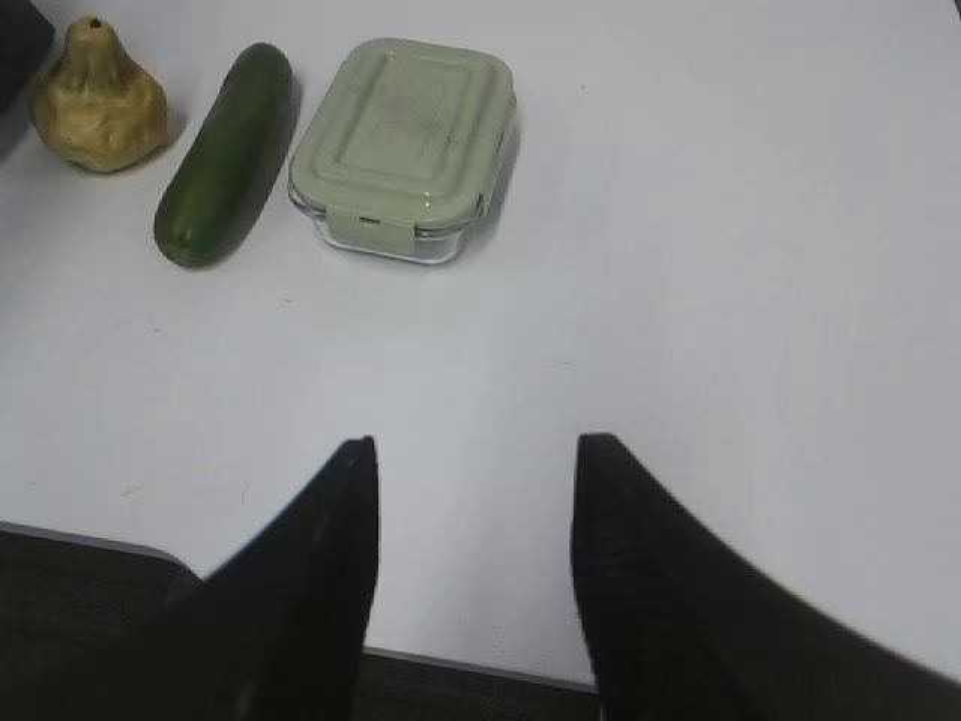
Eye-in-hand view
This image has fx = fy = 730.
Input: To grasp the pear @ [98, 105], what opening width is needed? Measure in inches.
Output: 2.7 in
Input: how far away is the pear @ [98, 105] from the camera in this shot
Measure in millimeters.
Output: 415 mm
